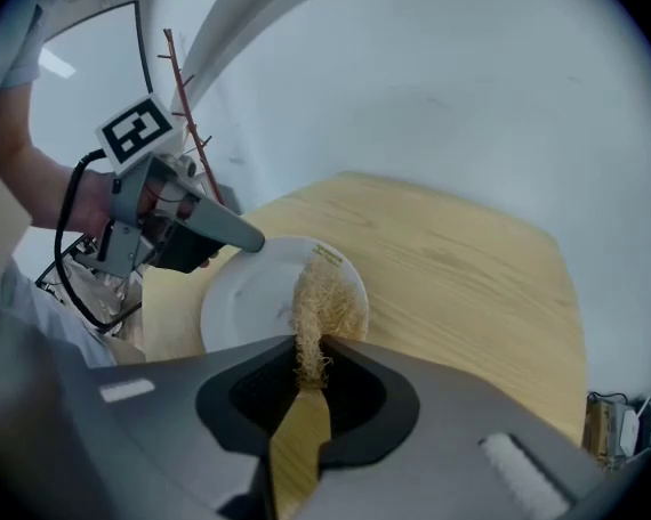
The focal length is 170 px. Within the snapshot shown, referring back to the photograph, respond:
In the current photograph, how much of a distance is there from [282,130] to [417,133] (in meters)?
0.51

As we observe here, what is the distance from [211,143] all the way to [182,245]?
147.5 cm

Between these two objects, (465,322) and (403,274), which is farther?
(403,274)

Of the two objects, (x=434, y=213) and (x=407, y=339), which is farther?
(x=434, y=213)

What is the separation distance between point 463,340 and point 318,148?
613 mm

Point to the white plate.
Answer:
(244, 298)

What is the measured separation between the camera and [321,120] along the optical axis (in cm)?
44.1

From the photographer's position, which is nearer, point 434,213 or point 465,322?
point 465,322

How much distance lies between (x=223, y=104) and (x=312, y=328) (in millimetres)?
1242

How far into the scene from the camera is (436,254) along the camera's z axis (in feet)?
0.69

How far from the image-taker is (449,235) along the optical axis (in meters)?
0.23

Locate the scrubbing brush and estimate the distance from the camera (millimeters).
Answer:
[327,291], 117 millimeters

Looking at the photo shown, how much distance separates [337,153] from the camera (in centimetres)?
48.3

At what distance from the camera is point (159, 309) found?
173 mm

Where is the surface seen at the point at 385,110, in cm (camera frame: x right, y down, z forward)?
(14.9, -35.3, 31.9)

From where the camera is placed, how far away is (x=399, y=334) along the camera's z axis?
145 millimetres

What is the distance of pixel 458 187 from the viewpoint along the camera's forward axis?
0.32 meters

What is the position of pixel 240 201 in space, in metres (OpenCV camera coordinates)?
(-0.691, -0.479, 1.261)

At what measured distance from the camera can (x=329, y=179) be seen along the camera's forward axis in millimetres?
456
